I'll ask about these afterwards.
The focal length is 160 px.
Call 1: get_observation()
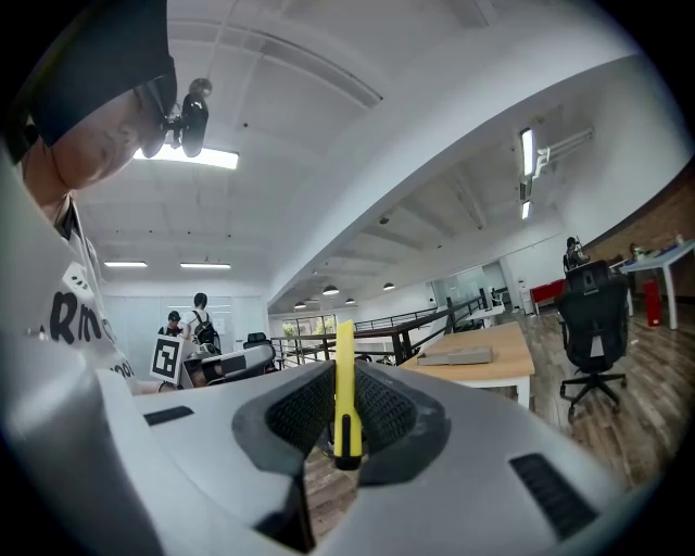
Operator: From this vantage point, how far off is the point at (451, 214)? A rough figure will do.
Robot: 4.5 m
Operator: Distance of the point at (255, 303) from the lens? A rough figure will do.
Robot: 4.9 m
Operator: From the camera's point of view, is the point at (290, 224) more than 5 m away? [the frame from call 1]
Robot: Nope
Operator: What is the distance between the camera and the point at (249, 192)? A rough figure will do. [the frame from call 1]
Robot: 2.7 m
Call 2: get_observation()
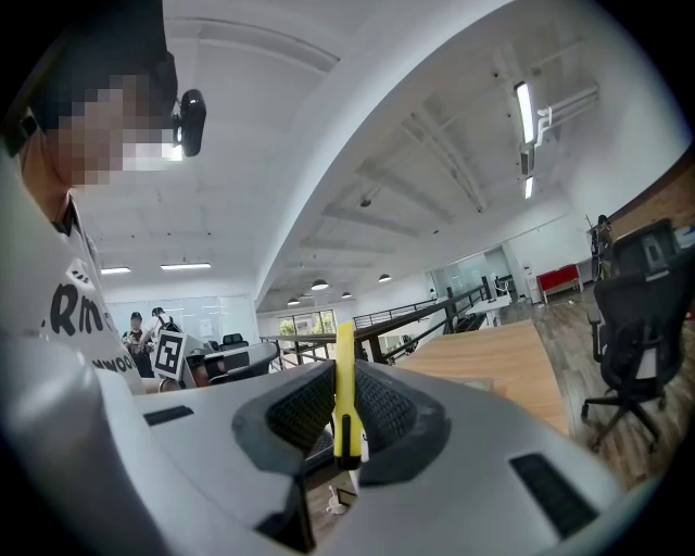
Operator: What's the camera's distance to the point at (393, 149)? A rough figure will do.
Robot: 2.4 m
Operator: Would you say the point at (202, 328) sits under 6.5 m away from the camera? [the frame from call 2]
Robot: Yep
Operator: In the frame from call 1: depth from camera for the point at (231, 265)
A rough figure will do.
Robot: 4.8 m
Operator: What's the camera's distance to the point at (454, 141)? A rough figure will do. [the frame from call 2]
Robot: 2.2 m
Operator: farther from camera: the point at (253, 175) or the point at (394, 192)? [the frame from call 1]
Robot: The point at (253, 175)
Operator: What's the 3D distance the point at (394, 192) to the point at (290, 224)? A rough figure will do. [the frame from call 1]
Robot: 2.7 m
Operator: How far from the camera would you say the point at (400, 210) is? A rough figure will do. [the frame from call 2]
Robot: 4.5 m
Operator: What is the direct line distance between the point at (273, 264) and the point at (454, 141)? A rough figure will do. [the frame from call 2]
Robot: 4.0 m
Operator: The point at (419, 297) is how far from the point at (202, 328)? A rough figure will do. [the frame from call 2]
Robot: 8.0 m
